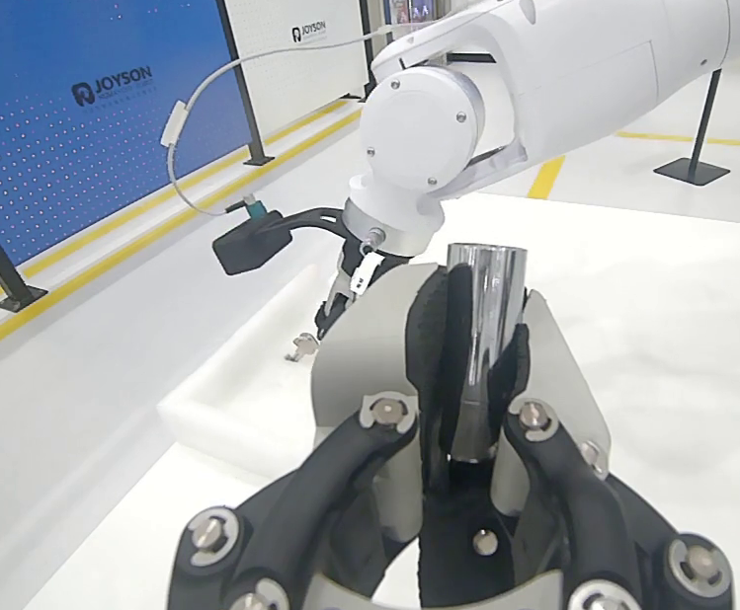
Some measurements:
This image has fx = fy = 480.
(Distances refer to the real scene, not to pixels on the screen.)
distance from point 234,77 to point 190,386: 2.7 metres
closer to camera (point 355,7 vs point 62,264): Point 62,264
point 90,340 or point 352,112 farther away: Point 352,112
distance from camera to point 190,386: 0.4 metres
